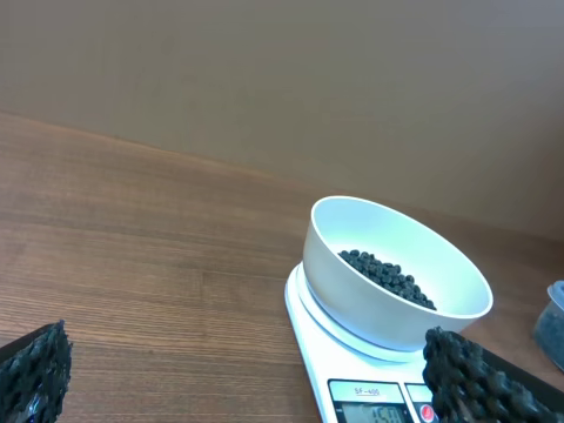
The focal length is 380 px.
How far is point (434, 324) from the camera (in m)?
0.278
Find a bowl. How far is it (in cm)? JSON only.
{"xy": [355, 223], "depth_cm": 40.8}
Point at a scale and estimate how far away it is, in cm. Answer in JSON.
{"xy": [370, 389], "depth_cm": 29.5}
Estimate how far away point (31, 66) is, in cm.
51.0
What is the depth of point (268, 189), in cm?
59.8
